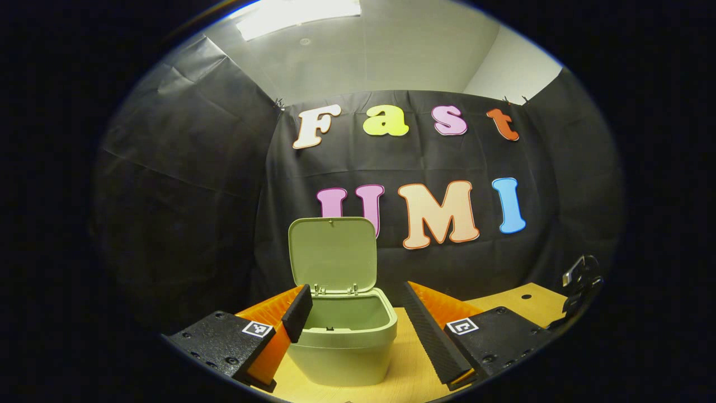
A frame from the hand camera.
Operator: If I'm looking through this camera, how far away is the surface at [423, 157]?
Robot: Approximately 29.3 in.
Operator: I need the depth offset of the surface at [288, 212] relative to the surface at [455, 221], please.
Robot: Approximately 6.1 in.
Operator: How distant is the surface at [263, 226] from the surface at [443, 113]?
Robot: Approximately 45.5 in.
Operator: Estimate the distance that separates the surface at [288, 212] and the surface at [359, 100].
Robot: Approximately 31.3 in.
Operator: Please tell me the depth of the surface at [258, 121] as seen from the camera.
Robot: Approximately 28.8 in.
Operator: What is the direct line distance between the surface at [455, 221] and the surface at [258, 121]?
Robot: Approximately 43.2 in.
